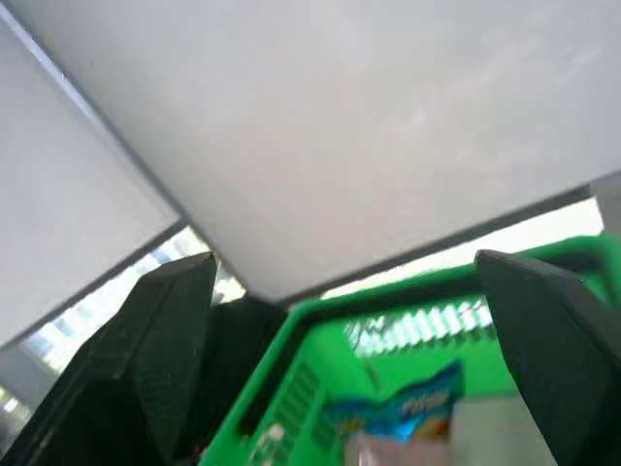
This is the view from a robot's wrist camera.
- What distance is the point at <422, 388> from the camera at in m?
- 0.328 m.
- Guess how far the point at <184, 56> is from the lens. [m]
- 0.649 m.
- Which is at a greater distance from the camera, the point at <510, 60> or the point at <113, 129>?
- The point at <113, 129>.
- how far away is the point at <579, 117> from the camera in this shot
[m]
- 0.490 m.
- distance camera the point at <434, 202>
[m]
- 0.623 m.
